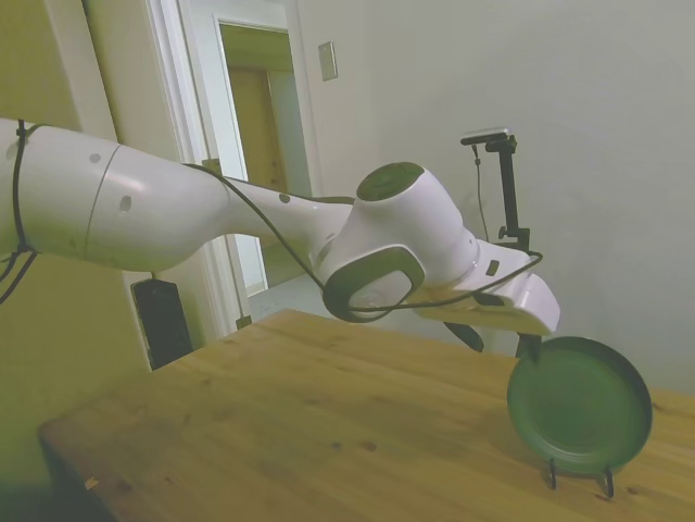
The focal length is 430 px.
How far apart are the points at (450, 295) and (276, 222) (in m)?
0.22
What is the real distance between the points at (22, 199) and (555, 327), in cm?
52.0
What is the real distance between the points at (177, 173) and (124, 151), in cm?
4.4
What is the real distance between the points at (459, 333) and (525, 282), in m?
0.18
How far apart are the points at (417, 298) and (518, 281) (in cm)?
15.5
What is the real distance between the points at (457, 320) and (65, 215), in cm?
45.1
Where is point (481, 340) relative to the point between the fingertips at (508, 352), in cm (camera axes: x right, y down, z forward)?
-3.1, -1.2, 2.6
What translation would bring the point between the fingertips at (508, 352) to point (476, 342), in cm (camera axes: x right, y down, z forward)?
-4.2, -1.3, 1.6
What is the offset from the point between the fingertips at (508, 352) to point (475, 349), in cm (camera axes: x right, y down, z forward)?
-4.2, -0.1, 2.0
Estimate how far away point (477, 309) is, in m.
0.53
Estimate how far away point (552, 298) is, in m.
0.48
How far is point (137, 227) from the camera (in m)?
0.35
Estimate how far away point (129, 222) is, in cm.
34.8
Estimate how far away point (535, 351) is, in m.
0.56
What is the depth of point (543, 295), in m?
0.47
